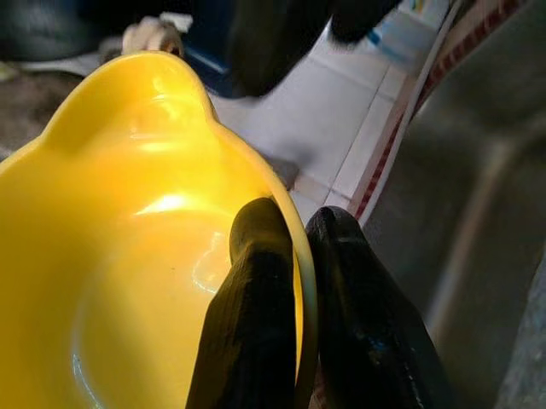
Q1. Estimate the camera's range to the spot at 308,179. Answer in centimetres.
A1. Around 57.6 centimetres.

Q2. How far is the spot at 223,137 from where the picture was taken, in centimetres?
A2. Somewhere near 9.0 centimetres.

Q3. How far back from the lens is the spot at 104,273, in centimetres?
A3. Maybe 13.8 centimetres.

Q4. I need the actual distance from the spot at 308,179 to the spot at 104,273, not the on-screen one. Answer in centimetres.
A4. About 46.1 centimetres apart.

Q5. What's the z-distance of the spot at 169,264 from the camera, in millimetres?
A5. About 135 millimetres from the camera.

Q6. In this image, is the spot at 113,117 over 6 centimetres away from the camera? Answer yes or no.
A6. Yes.

